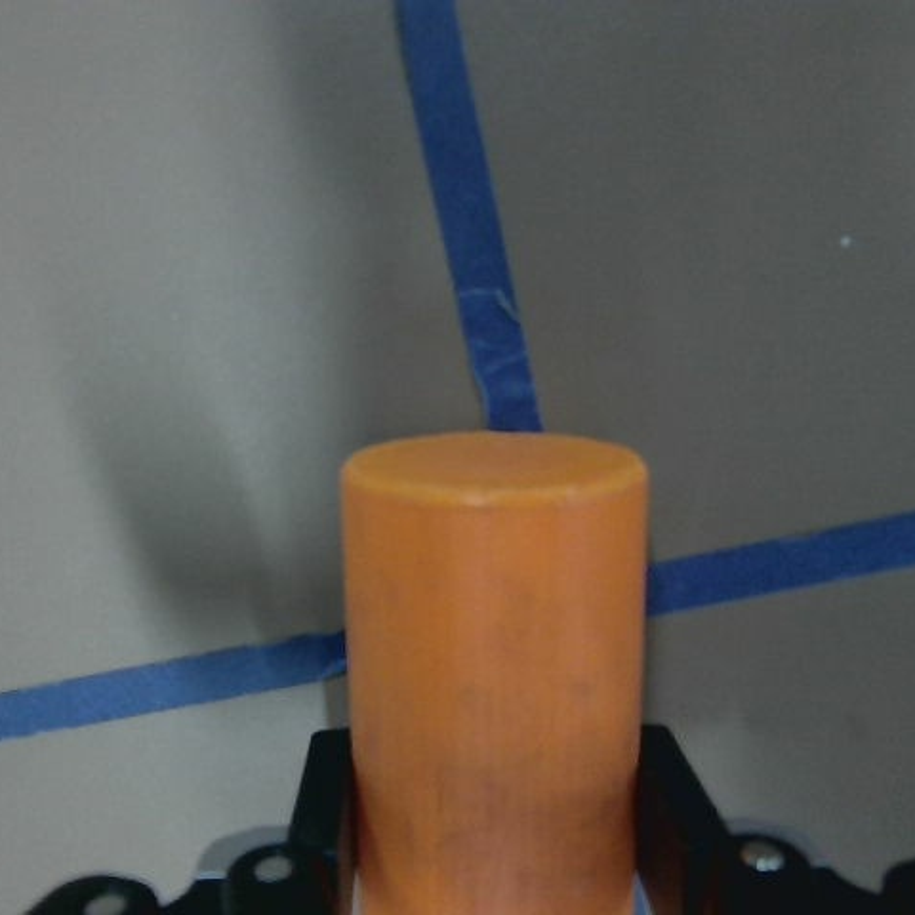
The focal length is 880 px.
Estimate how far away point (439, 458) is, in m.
0.142
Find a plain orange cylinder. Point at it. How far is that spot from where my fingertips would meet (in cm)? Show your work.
Where the fingertips would meet: pixel (487, 778), depth ≈ 16.0 cm
Plain orange cylinder: pixel (496, 544), depth ≈ 12.2 cm
Forward = object depth − fingertip depth = 12.2 − 16.0 = -3.8 cm
Right of the fingertips ≈ -0.2 cm
Down from the fingertips ≈ -4.6 cm
Total distance = √(forward² + right² + down²) = √((-3.8)² + (-0.2)² + (-4.6)²) = 6.0 cm
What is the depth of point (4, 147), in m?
0.156
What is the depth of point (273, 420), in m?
0.163
